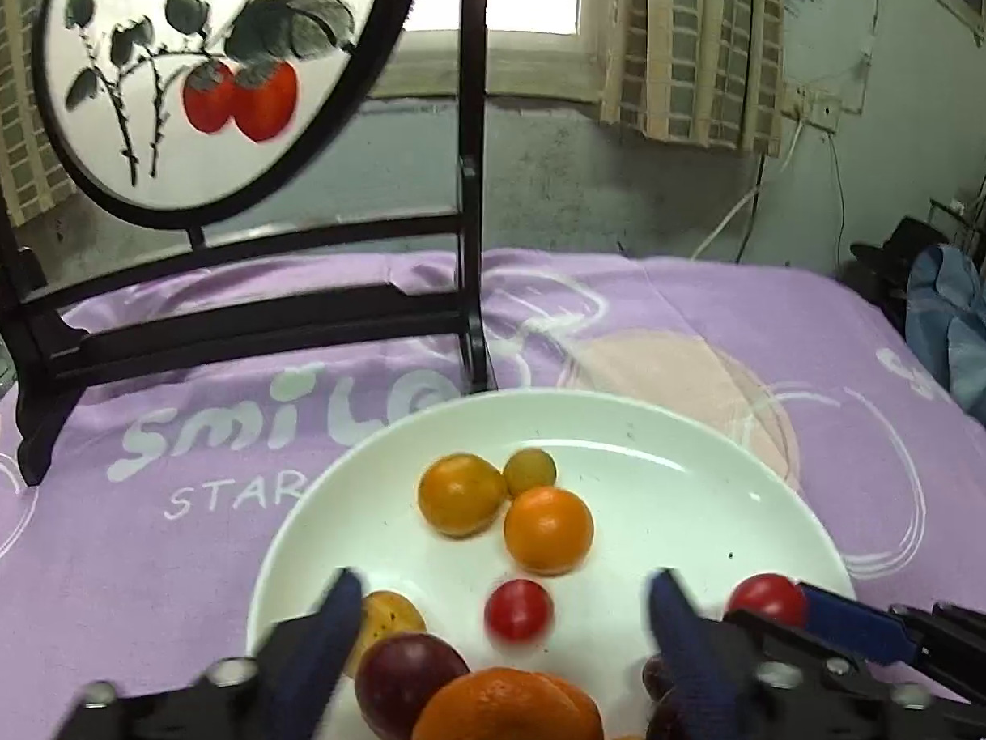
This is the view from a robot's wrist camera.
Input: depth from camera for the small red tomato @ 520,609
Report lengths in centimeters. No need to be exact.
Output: The small red tomato @ 520,609 lies at roughly 19 centimeters from the camera.
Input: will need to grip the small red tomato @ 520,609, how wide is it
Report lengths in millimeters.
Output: Edge to edge, the small red tomato @ 520,609 spans 27 millimeters.
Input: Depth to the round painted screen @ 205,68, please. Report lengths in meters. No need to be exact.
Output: Seen from the camera, the round painted screen @ 205,68 lies at a depth of 0.17 meters.
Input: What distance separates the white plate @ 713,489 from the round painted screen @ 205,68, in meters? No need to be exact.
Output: Between the white plate @ 713,489 and the round painted screen @ 205,68, the distance is 0.35 meters.
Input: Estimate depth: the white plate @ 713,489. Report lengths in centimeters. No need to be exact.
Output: From the viewpoint of this photo, the white plate @ 713,489 is 24 centimeters away.
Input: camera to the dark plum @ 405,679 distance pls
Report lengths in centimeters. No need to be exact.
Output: The camera is separated from the dark plum @ 405,679 by 13 centimeters.
